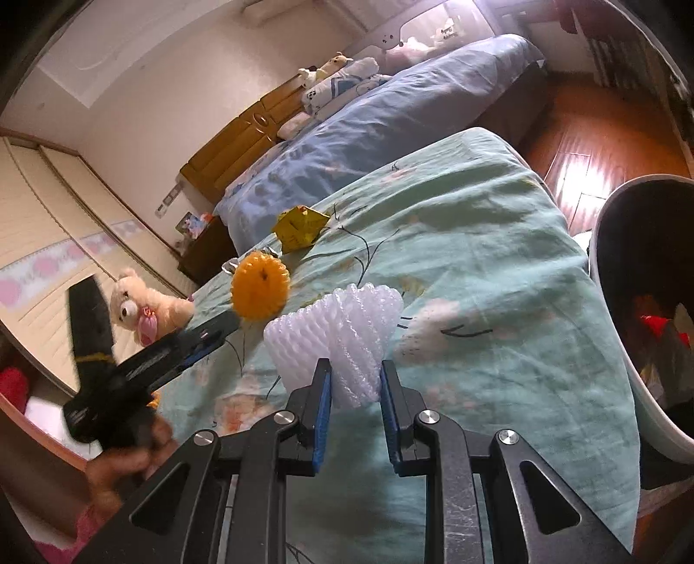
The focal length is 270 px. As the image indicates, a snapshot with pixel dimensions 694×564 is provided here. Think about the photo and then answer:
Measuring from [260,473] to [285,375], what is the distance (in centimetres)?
7.4

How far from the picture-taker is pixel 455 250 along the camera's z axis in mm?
153

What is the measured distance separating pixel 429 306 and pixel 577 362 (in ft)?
0.271

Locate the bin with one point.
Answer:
[611,302]

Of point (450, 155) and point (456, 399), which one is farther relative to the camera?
point (450, 155)

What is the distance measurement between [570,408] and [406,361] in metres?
0.081

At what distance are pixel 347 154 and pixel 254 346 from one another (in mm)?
447

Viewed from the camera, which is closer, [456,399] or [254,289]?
[456,399]

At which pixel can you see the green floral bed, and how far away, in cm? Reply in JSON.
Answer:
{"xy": [477, 243], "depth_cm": 14.5}

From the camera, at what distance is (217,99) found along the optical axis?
68.38 inches

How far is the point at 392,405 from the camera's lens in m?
0.087

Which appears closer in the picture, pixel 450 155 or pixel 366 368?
pixel 366 368

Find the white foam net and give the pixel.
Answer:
[343,334]

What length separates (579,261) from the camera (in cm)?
9.5

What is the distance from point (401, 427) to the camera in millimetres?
74

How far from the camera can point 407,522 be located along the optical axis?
0.256 ft

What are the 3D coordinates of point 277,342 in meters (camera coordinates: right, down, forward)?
(-0.038, 0.023, 0.130)

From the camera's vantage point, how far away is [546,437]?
68mm

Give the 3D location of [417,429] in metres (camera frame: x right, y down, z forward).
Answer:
(0.020, 0.041, 0.074)

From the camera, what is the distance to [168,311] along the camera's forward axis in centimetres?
46.6
